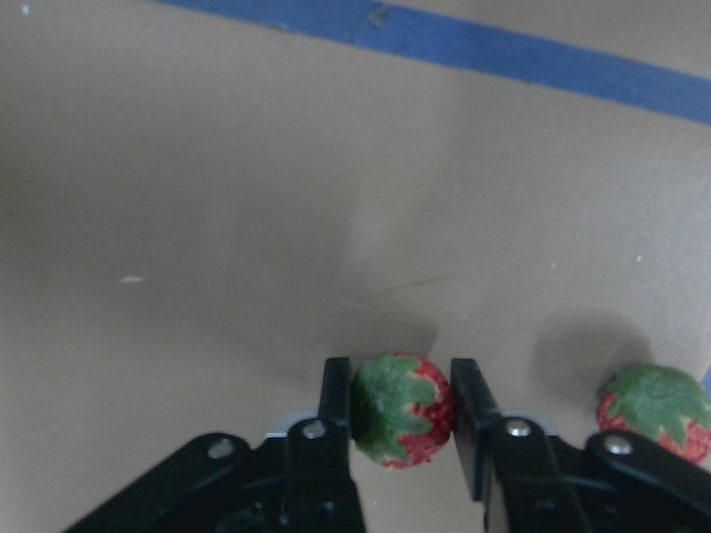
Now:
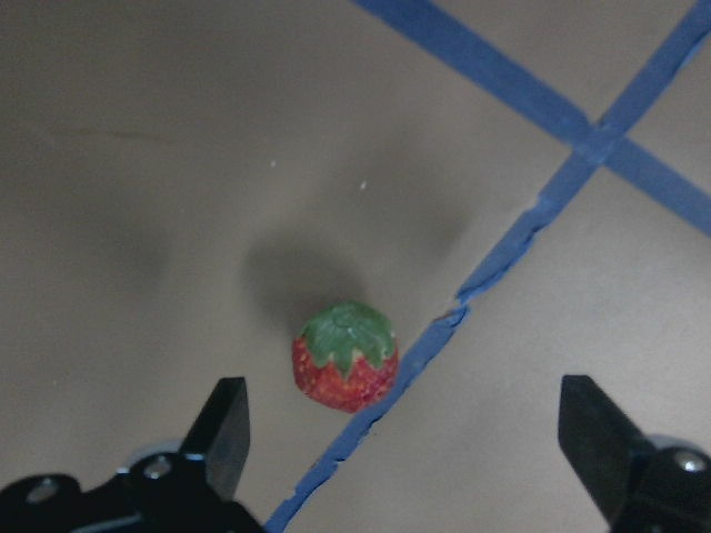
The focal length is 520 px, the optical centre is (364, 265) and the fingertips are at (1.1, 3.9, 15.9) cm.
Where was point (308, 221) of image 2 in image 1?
[591, 304]
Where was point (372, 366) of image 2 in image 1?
[702, 427]
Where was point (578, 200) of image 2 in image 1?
out of view
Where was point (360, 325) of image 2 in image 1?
[676, 392]
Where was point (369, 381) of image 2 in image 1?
[702, 441]
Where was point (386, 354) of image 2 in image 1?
[709, 412]
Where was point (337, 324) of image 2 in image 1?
[652, 396]
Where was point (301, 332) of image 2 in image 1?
[616, 410]
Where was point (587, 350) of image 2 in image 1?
out of view
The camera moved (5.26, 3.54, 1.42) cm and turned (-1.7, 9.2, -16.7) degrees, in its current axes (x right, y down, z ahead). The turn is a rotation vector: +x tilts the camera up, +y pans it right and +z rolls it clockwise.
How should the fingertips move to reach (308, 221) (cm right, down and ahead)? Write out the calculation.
In image 1: (591, 304)
Lens distortion: small
Corrected for the turn = (591, 304) rotated by (1.7, -9.2, 16.7) degrees = (481, 335)
Disparity in x = 481 - 308 = 173 px
Pixels from centre = 481 - 364 = 117 px
Depth = (focal length · move right - pixels from centre · move ahead) / disparity = (520 · 5.26 - 117 · 1.42) / 173 = (2735.2 - 166.14) / 173 = 2569.06 / 173 = 14.9 cm
Right of the camera = (x - centre x) · depth / focal length = (308 - 364) · 14.9 / 520 = -1.6 cm
Down from the camera = (y - centre y) · depth / focal length = (221 - 265) · 14.9 / 520 = -1.3 cm
Offset = (right, down, depth) - fingertips = (-1.6, -1.3, 14.9) - (1.1, 3.9, 15.9) = (-2.7, -5.2, -1.0) cm
Between the fingers? no
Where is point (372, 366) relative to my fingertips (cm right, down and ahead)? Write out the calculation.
In image 1: (702, 427)
Lens distortion: small
Corrected for the turn = (702, 427) rotated by (1.7, -9.2, 16.7) degrees = (540, 470)
Disparity in x = 540 - 372 = 168 px
Pixels from centre = 540 - 364 = 176 px
Depth = (focal length · move right - pixels from centre · move ahead) / disparity = (520 · 5.26 - 176 · 1.42) / 168 = (2735.2 - 249.92) / 168 = 2485.28 / 168 = 14.8 cm
Right of the camera = (x - centre x) · depth / focal length = (372 - 364) · 14.8 / 520 = 0.2 cm
Down from the camera = (y - centre y) · depth / focal length = (366 - 265) · 14.8 / 520 = 2.9 cm
Offset = (right, down, depth) - fingertips = (0.2, 2.9, 14.8) - (1.1, 3.9, 15.9) = (-0.9, -1.0, -1.1) cm
Between the fingers? maybe
